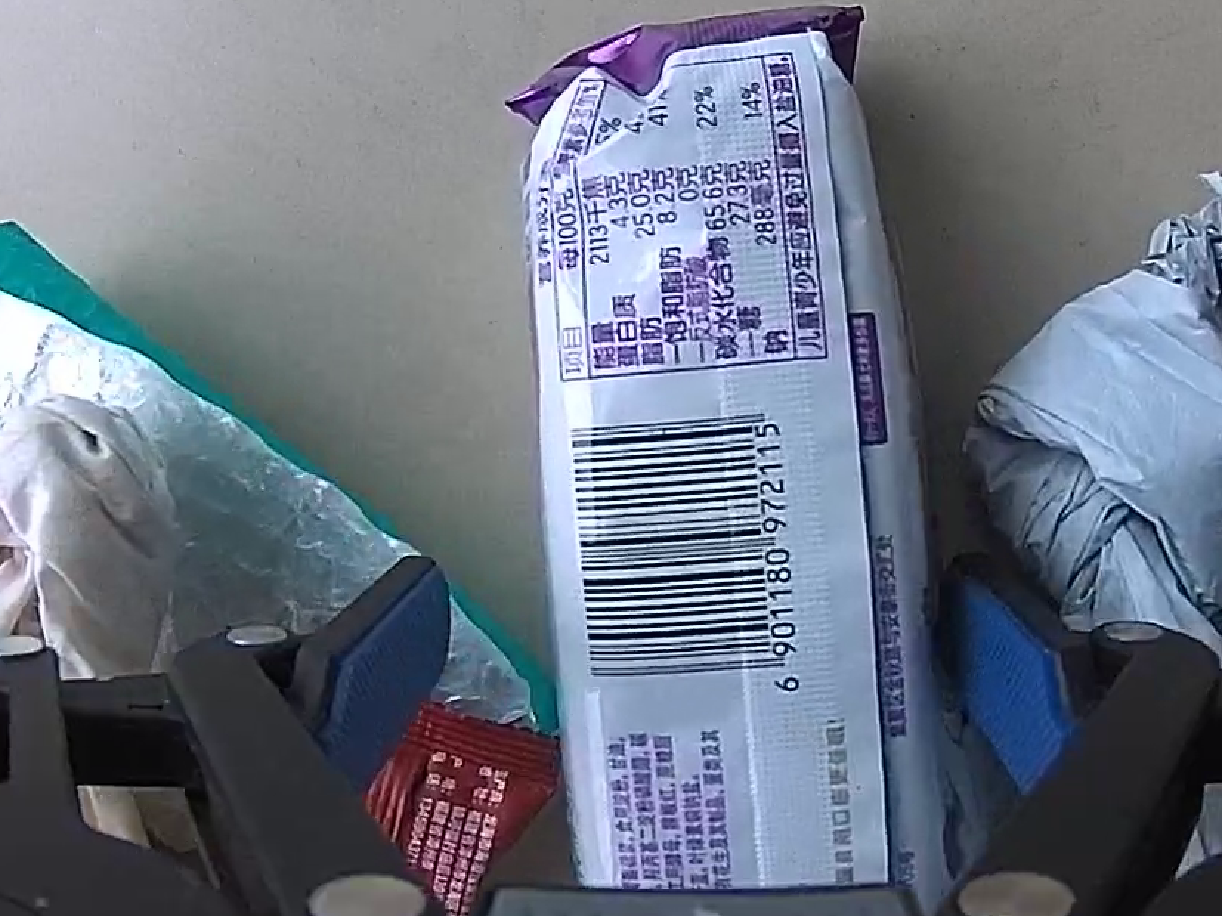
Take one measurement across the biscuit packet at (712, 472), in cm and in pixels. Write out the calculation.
Actual size ≈ 4.6 cm
Edges: (543, 487), (920, 454)
Size in the image = √((920 − 543)² + (487 − 454)²) = 378 px
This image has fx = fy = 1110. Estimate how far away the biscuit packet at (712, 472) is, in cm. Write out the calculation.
Distance from the camera = focal length × actual size / size in the image = 1110 × 4.6 / 378 = 13.5 cm
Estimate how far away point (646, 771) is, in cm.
12.4
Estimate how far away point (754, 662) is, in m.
0.12
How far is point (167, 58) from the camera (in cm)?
19.9
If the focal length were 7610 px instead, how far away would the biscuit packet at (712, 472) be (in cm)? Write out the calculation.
Distance from the camera = focal length × actual size / size in the image = 7610 × 4.6 / 378 = 92.6 cm
